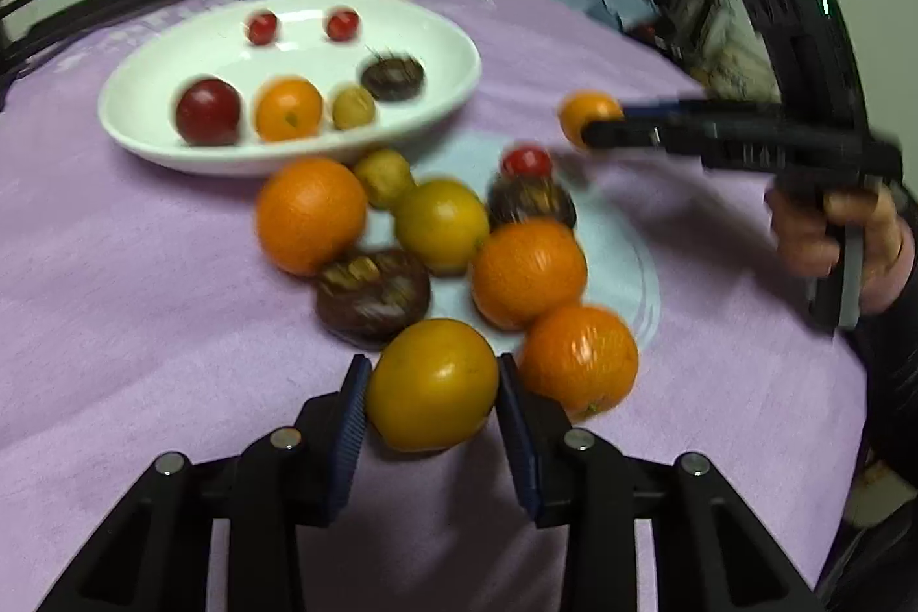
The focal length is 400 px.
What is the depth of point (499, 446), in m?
0.125
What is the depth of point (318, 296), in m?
0.137
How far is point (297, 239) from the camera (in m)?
0.132
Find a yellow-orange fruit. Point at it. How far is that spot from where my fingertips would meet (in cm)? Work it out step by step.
Where the fingertips would meet: pixel (430, 366), depth ≈ 13.1 cm
Yellow-orange fruit: pixel (431, 386), depth ≈ 9.9 cm
Ahead = object depth - fingertip depth = 9.9 - 13.1 = -3.2 cm
Right of the fingertips ≈ 0.0 cm
Down from the fingertips ≈ -0.3 cm
Total distance = √(ahead² + right² + down²) = √((-3.2)² + 0.0² + (-0.3)²) = 3.2 cm
